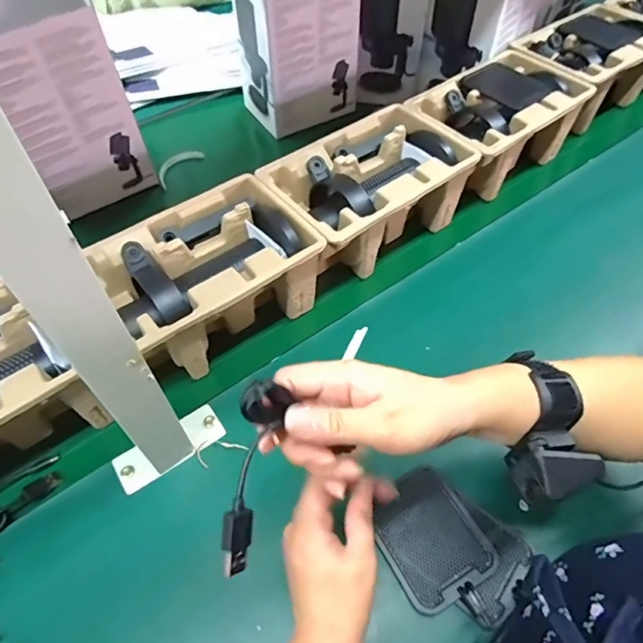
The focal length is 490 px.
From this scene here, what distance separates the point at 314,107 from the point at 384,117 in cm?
18.6

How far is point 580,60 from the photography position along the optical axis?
0.694 metres

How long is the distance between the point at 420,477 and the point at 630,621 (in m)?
0.223

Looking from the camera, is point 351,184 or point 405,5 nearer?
point 351,184

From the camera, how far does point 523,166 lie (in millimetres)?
707

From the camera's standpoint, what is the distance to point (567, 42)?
721 mm

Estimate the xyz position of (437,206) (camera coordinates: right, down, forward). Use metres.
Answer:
(0.145, -0.143, 0.608)

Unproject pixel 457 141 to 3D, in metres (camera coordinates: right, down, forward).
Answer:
(0.161, -0.212, 0.574)

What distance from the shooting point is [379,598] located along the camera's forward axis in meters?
0.386

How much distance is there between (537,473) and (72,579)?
366mm

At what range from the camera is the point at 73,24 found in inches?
20.30

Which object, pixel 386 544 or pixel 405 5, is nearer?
pixel 386 544

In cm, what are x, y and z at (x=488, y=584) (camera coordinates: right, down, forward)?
(13.0, 20.6, 38.0)

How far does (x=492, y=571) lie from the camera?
386mm

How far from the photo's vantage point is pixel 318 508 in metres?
0.325

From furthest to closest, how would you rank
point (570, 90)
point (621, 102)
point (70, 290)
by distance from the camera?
point (621, 102), point (570, 90), point (70, 290)

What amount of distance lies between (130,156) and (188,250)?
9.18 inches

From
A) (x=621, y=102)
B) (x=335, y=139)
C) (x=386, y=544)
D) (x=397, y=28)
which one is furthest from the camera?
(x=621, y=102)

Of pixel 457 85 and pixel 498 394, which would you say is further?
pixel 457 85

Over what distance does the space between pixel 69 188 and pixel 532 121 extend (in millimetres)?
587

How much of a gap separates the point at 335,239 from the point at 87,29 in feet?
1.165

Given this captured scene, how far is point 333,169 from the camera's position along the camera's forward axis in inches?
22.15

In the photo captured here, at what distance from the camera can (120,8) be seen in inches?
38.68
